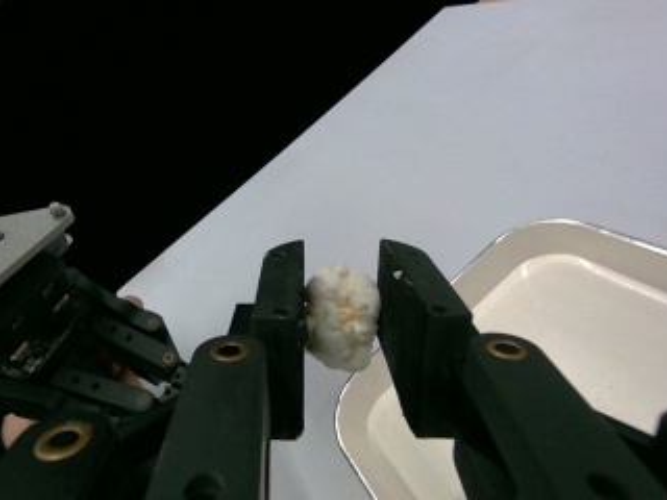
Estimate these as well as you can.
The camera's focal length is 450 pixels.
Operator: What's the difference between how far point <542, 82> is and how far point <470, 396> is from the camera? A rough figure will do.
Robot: about 0.27 metres
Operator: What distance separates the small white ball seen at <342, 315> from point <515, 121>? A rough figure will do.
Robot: about 0.29 metres
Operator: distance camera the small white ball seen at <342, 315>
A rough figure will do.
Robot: about 0.09 metres
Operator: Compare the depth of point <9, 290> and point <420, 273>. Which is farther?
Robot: point <9, 290>
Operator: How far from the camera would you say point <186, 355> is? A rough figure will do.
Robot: about 0.34 metres
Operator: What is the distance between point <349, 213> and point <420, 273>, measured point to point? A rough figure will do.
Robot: about 0.27 metres
